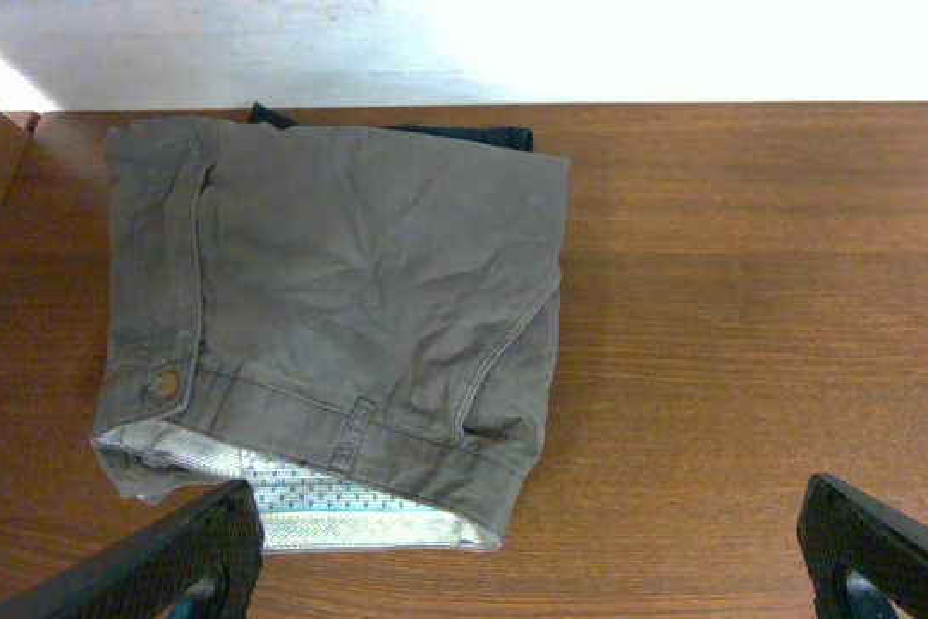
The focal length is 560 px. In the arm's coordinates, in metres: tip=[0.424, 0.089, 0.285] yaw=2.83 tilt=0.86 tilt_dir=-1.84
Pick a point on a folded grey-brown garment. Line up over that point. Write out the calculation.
Folded grey-brown garment: pixel (342, 274)
Spot straight below the gripper: (553, 537)
Error right in the picture ≈ -0.130 m
Error up in the picture ≈ 0.152 m
Picture right, in the arm's axes = (cos(yaw), sin(yaw)) = (cos(2.83), sin(2.83)) = (-0.952, 0.307)
Picture up, in the arm's axes = (-sin(yaw), cos(yaw)) = (-0.307, -0.952)
Move = error right · picture right + error up · picture up = -0.130 · (-0.952, 0.307) + 0.152 · (-0.307, -0.952) = (0.077, -0.185) m
New position = tip + move = (0.424, 0.089) + (0.077, -0.185) = (0.501, -0.096) m
Distance to move = √(0.077² + (-0.185)²) = 0.200 m
Lined up to begin with (within 0.02 m)? 0.200 ≥ 0.02, so no
